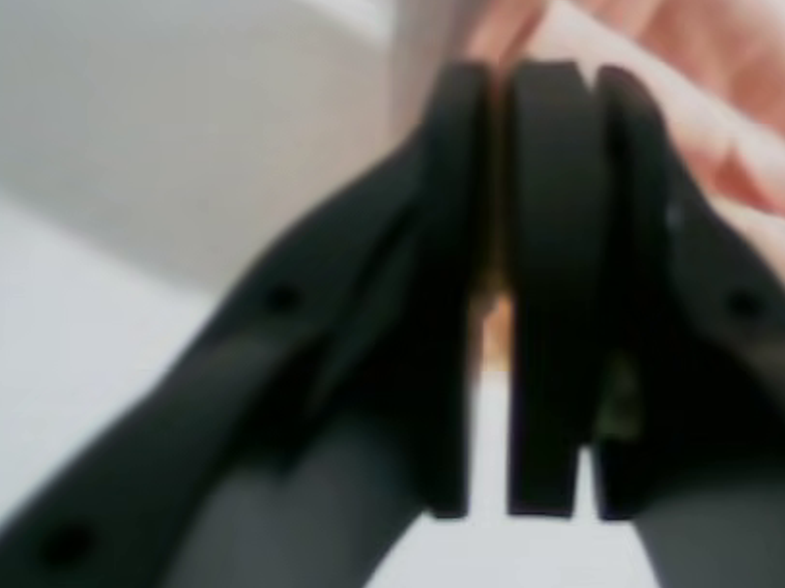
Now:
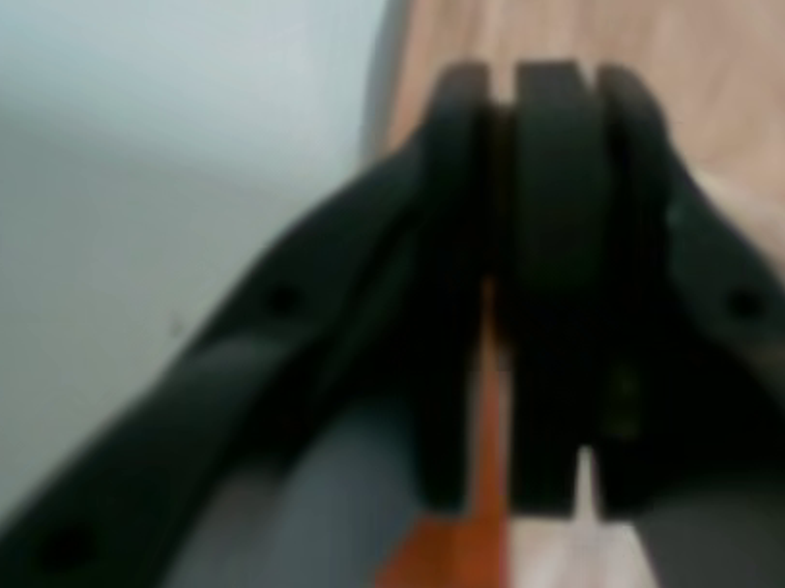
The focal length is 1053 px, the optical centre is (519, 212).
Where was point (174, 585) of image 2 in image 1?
on the gripper
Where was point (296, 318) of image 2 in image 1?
on the gripper
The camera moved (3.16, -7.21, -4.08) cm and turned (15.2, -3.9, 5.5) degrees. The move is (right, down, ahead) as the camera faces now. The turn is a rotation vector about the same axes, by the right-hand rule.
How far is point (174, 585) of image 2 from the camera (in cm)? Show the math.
In image 1: it moves with the camera, so can't triangulate
Estimated depth ≈ 6.1 cm
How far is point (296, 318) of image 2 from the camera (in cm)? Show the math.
In image 1: it moves with the camera, so can't triangulate
Estimated depth ≈ 8.4 cm
